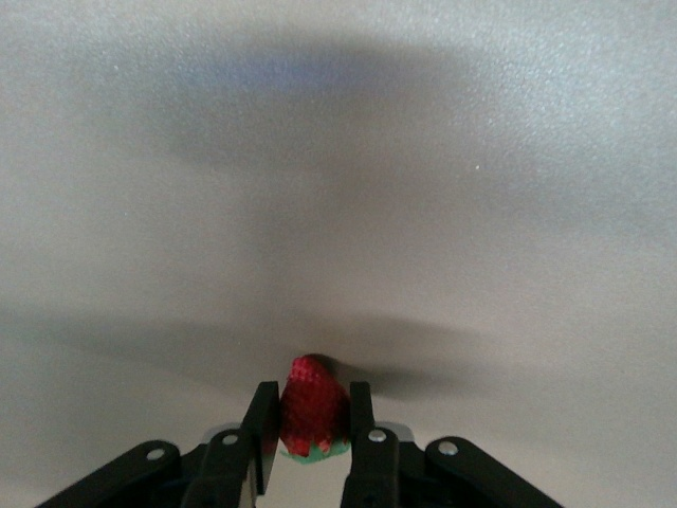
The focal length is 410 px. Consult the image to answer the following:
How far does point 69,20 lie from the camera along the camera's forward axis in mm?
128

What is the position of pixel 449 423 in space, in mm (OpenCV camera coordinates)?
(43, 67, 162)

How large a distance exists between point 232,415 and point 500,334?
0.119 metres

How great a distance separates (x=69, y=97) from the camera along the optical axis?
137 millimetres

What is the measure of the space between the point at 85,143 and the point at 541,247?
15.8 centimetres

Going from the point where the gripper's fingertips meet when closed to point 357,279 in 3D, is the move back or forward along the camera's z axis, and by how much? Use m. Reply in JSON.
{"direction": "back", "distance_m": 0.019}

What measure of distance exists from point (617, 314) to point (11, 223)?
8.90 inches

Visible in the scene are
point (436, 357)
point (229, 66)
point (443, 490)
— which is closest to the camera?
point (443, 490)

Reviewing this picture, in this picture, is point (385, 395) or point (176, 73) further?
point (385, 395)

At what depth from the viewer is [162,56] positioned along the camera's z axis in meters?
0.127

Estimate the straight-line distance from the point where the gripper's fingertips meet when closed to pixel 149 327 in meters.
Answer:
0.075

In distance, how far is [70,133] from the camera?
142mm

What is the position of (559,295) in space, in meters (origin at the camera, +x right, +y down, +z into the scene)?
(0.072, 0.013, 0.134)

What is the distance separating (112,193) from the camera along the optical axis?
0.148 m

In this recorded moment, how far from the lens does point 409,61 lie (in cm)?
11.6

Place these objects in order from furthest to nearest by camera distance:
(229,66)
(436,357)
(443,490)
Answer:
(436,357) > (229,66) > (443,490)

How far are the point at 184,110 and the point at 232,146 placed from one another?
0.062ft

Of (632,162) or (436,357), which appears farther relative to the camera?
(436,357)

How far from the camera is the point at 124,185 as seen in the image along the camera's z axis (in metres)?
0.146

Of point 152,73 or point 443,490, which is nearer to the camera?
point 443,490

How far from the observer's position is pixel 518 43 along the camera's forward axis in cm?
11.1

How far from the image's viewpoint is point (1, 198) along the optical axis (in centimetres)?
15.7

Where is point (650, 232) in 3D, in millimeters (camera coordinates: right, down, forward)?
(93, -7, 121)

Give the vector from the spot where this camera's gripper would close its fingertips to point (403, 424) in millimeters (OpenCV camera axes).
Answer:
(36, 9, 2)

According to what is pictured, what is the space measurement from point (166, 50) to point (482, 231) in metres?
0.114

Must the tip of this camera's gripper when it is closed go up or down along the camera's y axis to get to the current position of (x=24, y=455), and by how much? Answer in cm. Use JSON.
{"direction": "down", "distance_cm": 4.7}
